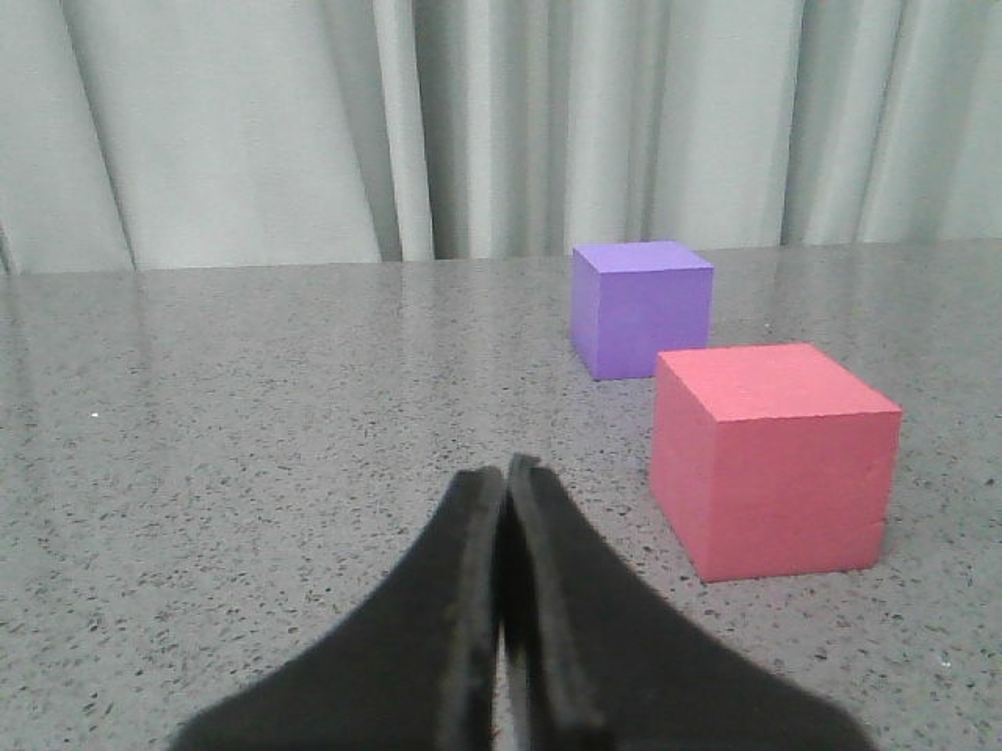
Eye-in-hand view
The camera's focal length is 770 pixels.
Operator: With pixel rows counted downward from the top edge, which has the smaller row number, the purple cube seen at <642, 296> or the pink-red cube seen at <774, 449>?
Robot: The purple cube
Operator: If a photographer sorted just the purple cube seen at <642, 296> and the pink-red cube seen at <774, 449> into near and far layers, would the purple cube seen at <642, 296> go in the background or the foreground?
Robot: The background
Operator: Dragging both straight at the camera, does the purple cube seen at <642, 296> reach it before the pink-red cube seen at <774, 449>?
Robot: No
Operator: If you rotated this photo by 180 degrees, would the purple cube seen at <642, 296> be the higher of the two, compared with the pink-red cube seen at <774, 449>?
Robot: No
